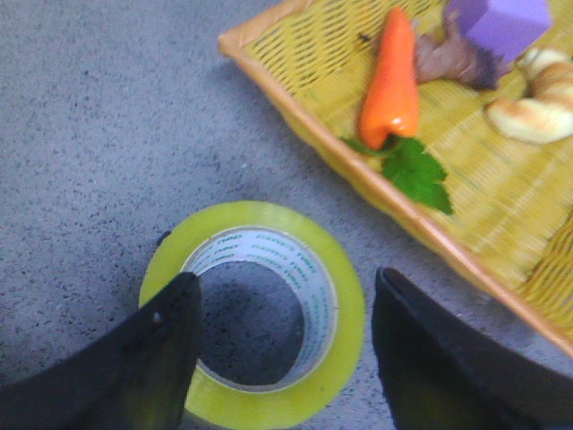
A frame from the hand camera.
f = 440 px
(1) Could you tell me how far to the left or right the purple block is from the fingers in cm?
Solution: right by 18
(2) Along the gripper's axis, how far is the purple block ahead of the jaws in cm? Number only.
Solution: 30
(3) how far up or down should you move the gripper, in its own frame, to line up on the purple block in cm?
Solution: up by 8
